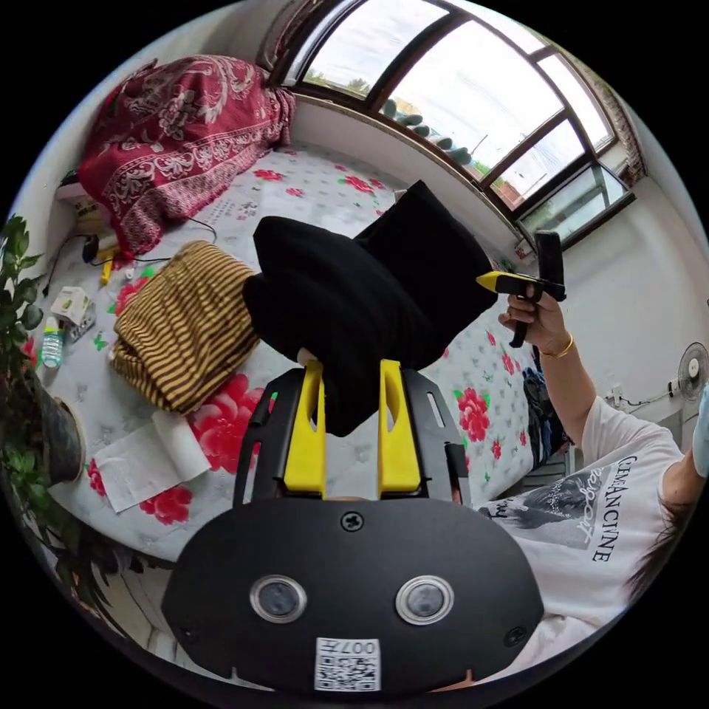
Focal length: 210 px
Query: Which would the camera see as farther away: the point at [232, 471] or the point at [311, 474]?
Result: The point at [232, 471].
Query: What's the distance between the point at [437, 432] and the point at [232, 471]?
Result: Around 34.7 centimetres.
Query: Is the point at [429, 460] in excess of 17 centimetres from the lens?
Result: No.
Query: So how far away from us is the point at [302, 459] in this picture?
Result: Around 6.8 centimetres.
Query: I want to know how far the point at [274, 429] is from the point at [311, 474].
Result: Around 2.5 centimetres.
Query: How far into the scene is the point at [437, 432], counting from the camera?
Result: Around 7.9 centimetres.
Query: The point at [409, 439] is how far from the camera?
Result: Around 7.7 centimetres.
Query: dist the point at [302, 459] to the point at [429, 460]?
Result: Around 4.6 centimetres.
